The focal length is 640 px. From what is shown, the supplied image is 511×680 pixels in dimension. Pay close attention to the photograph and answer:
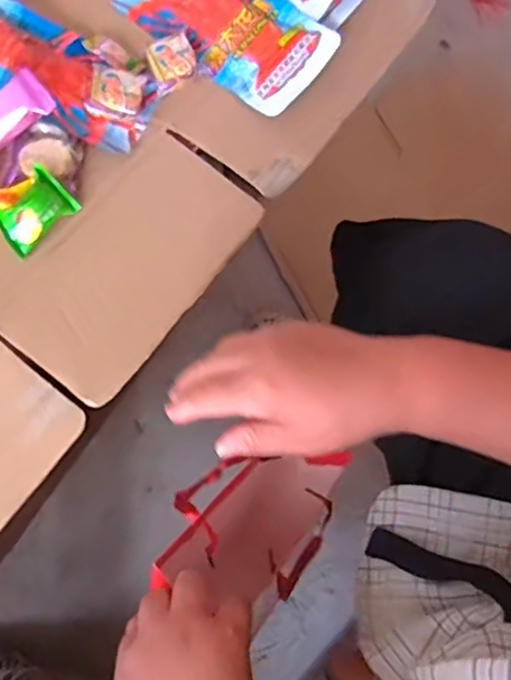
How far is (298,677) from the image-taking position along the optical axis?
0.834 metres

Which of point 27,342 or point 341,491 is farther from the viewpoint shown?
point 341,491

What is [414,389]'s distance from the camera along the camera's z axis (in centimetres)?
38.8

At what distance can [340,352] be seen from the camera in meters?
0.405

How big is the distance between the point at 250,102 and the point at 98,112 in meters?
0.131

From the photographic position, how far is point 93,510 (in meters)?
0.905

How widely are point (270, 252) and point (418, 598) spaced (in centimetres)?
66.4

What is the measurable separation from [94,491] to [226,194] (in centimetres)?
54.5

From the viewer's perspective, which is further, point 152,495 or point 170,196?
point 152,495

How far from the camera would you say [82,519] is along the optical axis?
90.0 centimetres

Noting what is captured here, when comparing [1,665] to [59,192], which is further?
[1,665]

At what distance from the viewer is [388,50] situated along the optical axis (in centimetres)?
58.6

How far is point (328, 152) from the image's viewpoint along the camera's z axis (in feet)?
3.522

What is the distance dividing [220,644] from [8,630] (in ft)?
1.871

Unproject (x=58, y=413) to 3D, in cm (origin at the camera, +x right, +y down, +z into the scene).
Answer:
(-14.5, 5.5, 47.4)

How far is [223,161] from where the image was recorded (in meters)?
0.545

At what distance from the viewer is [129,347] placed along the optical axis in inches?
19.27

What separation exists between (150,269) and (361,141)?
0.690 meters

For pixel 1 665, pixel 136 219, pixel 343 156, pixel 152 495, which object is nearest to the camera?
pixel 136 219

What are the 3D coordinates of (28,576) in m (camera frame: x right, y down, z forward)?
(-0.305, 0.317, 0.864)

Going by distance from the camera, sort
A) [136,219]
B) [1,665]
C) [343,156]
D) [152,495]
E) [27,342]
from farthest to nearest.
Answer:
[343,156] → [152,495] → [1,665] → [136,219] → [27,342]

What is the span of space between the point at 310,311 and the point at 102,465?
0.392 meters

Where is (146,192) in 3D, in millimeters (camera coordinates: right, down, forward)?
(-90, -123, 528)
